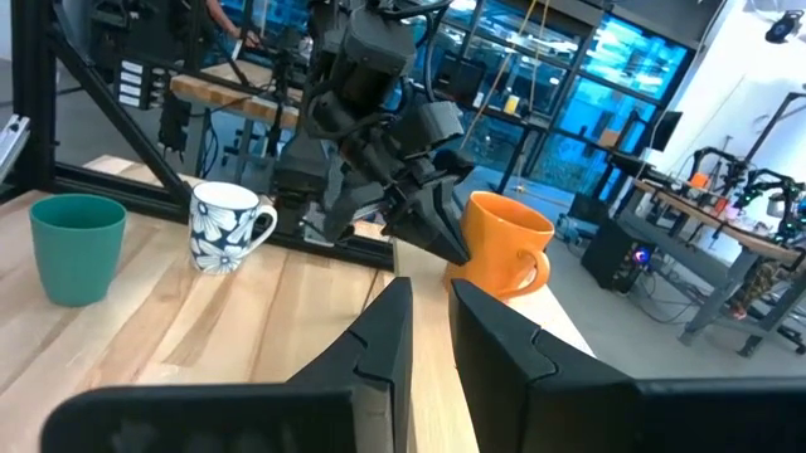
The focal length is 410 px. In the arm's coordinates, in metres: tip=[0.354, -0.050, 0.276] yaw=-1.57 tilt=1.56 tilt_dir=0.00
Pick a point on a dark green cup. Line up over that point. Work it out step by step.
Dark green cup: pixel (91, 234)
Where the gripper would land: below the picture
Error right in the picture ≈ -0.263 m
Error up in the picture ≈ 0.264 m
Picture right, in the arm's axes = (cos(yaw), sin(yaw)) = (cos(-1.57), sin(-1.57)) = (0.001, -1.000)
Picture up, in the arm's axes = (-sin(yaw), cos(yaw)) = (1.000, 0.001)
Move = error right × picture right + error up × picture up = -0.263 × (0.001, -1.000) + 0.264 × (1.000, 0.001) = (0.264, 0.263) m
Goal = tip + move = (0.354, -0.050) + (0.264, 0.263) = (0.618, 0.213) m
Length of the move = √(0.264² + 0.263²) = 0.373 m
Lined up to begin with (within 0.02 m)? 0.373 ≥ 0.02, so no
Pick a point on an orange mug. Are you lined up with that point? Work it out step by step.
Orange mug: pixel (508, 232)
Where the gripper would land: below the picture
Error right in the picture ≈ 0.106 m
Error up in the picture ≈ 0.244 m
Picture right, in the arm's axes = (cos(yaw), sin(yaw)) = (cos(-1.57), sin(-1.57)) = (0.001, -1.000)
Picture up, in the arm's axes = (-sin(yaw), cos(yaw)) = (1.000, 0.001)
Move = error right × picture right + error up × picture up = 0.106 × (0.001, -1.000) + 0.244 × (1.000, 0.001) = (0.244, -0.106) m
Goal = tip + move = (0.354, -0.050) + (0.244, -0.106) = (0.598, -0.156) m
Length of the move = √(0.244² + (-0.106)²) = 0.266 m
Lined up (within 0.02 m)? 0.266 ≥ 0.02, so no
